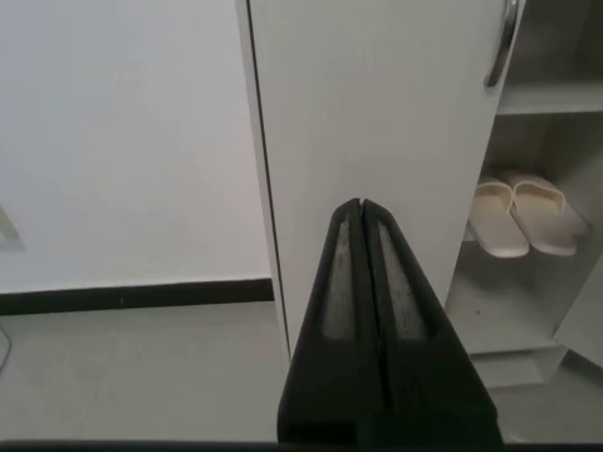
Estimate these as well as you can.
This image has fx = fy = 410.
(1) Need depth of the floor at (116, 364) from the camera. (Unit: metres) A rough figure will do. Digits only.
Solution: 0.79
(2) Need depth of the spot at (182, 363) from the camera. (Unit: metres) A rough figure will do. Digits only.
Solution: 0.79
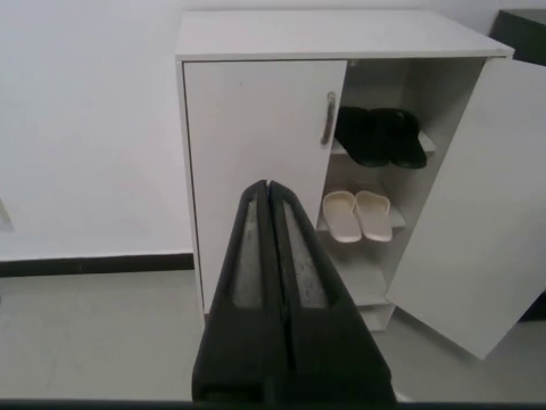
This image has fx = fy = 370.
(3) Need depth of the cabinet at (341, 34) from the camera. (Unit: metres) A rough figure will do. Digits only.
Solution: 0.55
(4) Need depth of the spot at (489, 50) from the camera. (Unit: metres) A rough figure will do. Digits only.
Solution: 0.53
